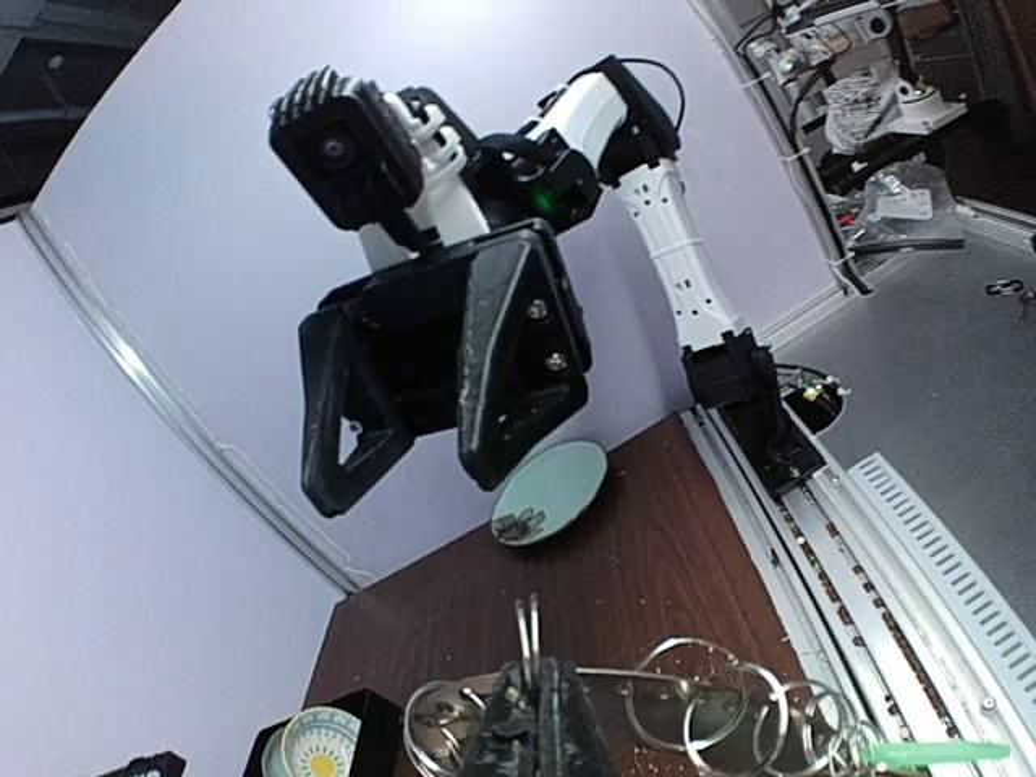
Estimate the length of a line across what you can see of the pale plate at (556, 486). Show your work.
Actual span ≈ 19.7 cm
Edge pixels: (496, 538), (601, 446)
Span in pixels = √((601 - 496)² + (538 - 446)²) = 140 px
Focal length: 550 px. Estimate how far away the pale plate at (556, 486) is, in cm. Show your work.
Distance = focal length × actual span / span in pixels = 550 × 19.7 / 140 = 77.4 cm
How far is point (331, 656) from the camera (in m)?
0.791
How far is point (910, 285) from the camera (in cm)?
61.5
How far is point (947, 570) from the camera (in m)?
0.332
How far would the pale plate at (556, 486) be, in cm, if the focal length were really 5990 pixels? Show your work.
Distance = focal length × actual span / span in pixels = 5990 × 19.7 / 140 = 842.9 cm
